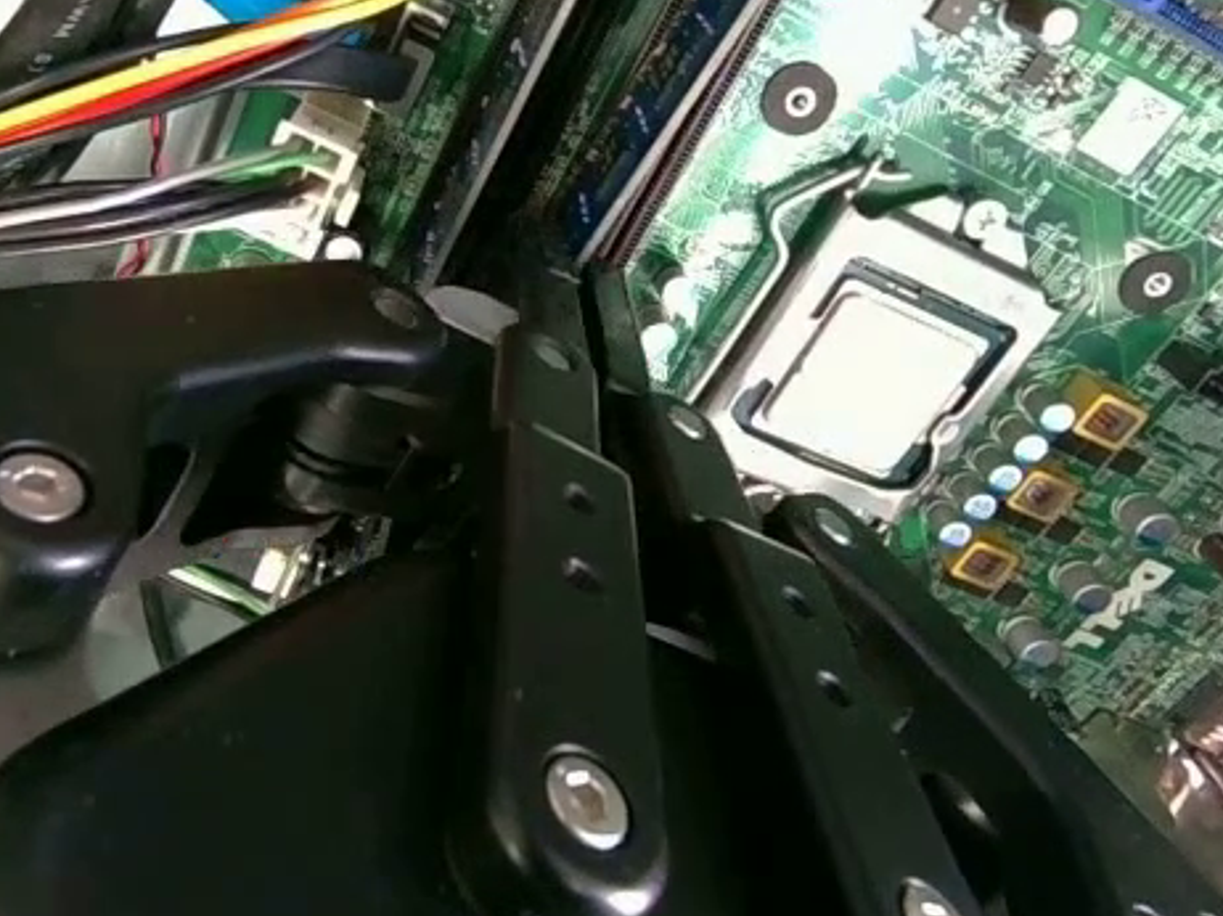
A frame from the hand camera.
1. To pick up the square silver processor at x=866, y=361, how wide is it across?
1: 11 centimeters
2: 6 centimeters
2: 6 centimeters
